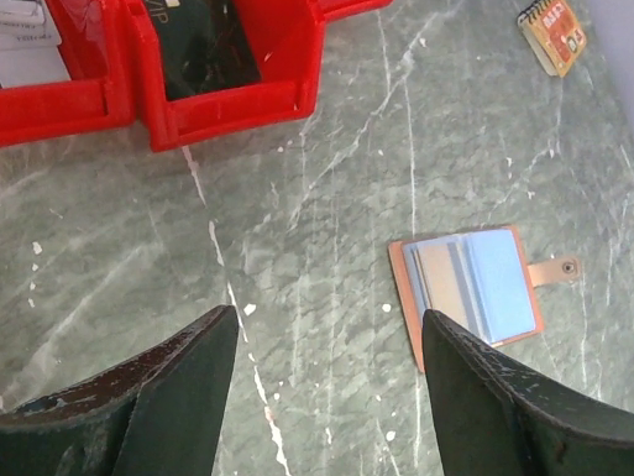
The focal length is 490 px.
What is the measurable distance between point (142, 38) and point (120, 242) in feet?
0.384

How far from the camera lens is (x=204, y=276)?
31.4cm

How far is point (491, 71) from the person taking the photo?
51.3 cm

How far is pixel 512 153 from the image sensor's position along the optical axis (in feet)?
1.628

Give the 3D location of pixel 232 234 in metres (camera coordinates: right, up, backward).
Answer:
(-0.057, 0.002, -0.330)

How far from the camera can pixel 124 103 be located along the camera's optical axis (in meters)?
0.275

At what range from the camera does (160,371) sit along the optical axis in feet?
0.305

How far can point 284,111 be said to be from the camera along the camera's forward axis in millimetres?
337

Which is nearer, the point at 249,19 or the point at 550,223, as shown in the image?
the point at 249,19

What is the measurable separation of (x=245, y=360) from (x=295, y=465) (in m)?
0.077

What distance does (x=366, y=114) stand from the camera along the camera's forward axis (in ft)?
1.356

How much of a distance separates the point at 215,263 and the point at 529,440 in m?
0.269

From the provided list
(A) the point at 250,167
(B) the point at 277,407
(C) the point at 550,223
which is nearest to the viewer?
(B) the point at 277,407

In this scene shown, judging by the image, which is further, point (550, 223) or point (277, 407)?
point (550, 223)

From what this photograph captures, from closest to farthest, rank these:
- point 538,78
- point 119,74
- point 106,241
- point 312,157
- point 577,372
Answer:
1. point 119,74
2. point 106,241
3. point 312,157
4. point 577,372
5. point 538,78

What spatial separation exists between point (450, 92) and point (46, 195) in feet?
1.192

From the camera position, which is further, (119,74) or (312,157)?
(312,157)

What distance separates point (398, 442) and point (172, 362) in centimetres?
29.6

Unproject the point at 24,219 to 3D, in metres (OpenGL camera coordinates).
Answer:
(-0.163, 0.010, -0.273)

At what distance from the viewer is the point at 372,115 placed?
0.417m

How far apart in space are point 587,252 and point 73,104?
0.508 m

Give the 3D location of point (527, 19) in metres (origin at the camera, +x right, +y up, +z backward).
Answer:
(0.242, 0.252, -0.555)

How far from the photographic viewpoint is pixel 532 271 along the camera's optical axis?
462mm
